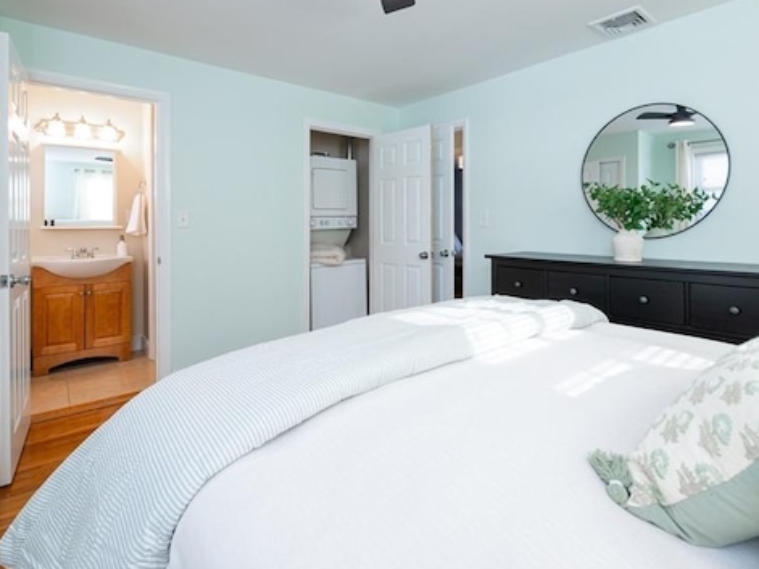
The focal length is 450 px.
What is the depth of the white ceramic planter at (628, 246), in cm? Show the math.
Endpoints: (628, 230), (628, 262)
Physical size ~ 18.1 cm
Apparent size = 262 - 230 = 32 px
Distance = focal length * physical size / apparent size = 450 * 18.1 / 32 = 254.5 cm
